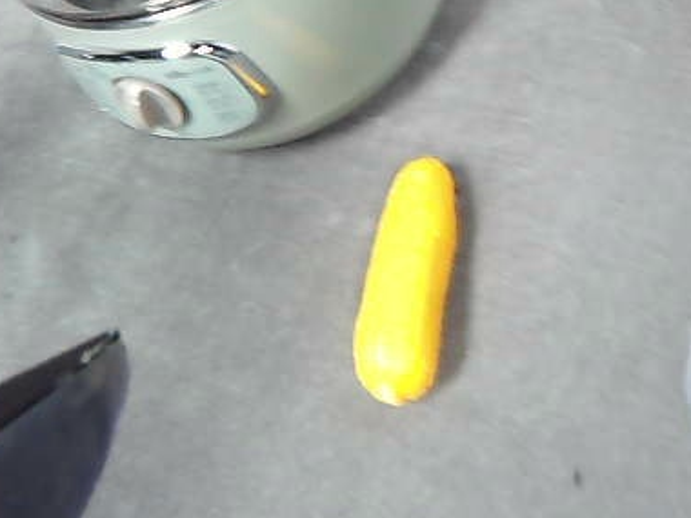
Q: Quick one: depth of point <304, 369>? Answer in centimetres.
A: 45cm
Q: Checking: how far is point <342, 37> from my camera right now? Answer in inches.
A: 16in
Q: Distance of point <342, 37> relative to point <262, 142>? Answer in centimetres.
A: 8cm
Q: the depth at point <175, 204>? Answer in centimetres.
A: 52cm
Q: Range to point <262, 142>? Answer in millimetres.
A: 459mm
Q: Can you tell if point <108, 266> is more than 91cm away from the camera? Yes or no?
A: no
